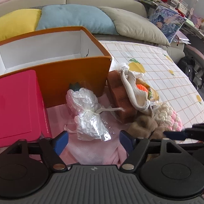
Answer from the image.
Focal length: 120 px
> what is distance of the red box at [4, 110] to the camera
No need to be exact.
Its depth is about 11 cm.
> What depth does the camera see the brown sponge block at [120, 97] at? No need to be exact.
22 cm, roughly.
> How far is the spot at [96, 87] from me, looking through this camera? No need to be exact.
Somewhere near 27 cm.
> How far back from the lens is the open orange box at [71, 77]? No need to be exact.
Approximately 21 cm.
> Work out how far the spot at [168, 189] is from the camera's viewpoint. No need to be exact.
4 cm, roughly.
> What's the length of the vector from the spot at [165, 30] to the open orange box at [71, 77]? No need to be exact.
Looks like 94 cm.
